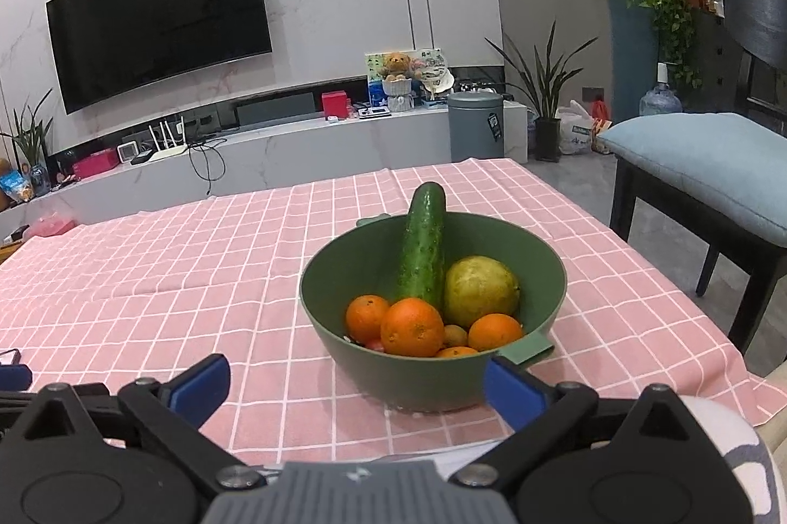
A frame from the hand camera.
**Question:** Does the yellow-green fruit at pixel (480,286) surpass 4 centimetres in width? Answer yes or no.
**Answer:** Yes

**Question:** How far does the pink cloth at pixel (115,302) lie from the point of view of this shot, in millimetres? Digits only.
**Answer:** 483

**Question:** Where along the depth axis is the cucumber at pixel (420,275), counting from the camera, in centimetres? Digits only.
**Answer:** 33.0

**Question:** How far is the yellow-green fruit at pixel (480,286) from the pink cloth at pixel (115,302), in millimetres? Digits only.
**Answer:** 464

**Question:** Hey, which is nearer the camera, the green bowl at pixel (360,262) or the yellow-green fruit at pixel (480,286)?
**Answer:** yellow-green fruit

